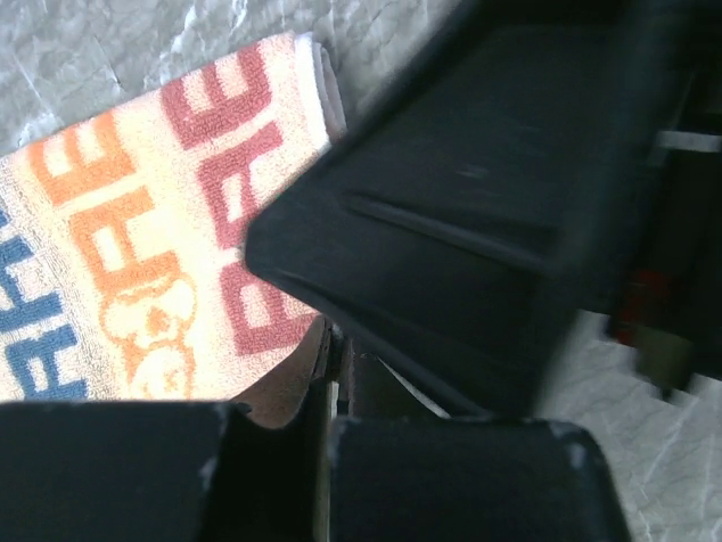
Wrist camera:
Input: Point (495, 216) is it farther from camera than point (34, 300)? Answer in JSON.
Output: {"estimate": false}
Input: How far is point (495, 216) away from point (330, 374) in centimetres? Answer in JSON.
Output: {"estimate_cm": 4.9}
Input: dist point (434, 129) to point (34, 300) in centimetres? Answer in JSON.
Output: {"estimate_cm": 21.8}
